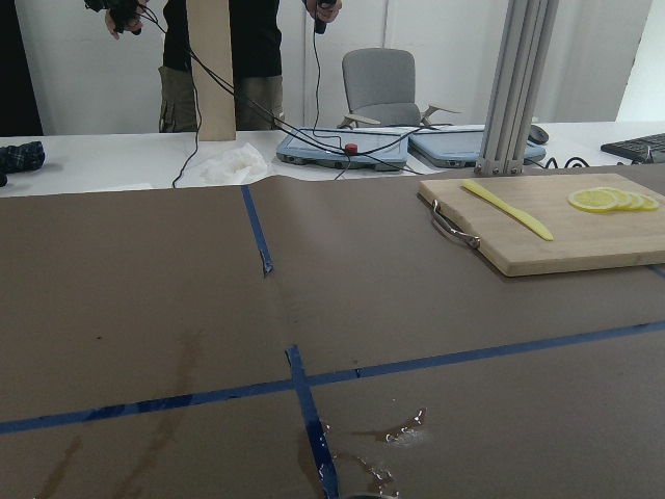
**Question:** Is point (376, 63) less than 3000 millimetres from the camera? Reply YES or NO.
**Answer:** YES

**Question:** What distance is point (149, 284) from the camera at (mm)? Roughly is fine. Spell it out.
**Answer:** four hundred fifty-one millimetres

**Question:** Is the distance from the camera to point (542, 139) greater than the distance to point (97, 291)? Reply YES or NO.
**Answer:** YES

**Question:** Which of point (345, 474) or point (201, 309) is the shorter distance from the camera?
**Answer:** point (345, 474)

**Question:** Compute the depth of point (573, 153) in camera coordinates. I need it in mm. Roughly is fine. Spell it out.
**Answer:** one thousand two hundred seventy-one millimetres

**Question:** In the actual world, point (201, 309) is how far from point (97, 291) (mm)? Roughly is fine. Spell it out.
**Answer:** one hundred millimetres

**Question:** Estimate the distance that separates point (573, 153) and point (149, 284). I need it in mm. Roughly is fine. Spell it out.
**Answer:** one thousand one hundred eighty-four millimetres

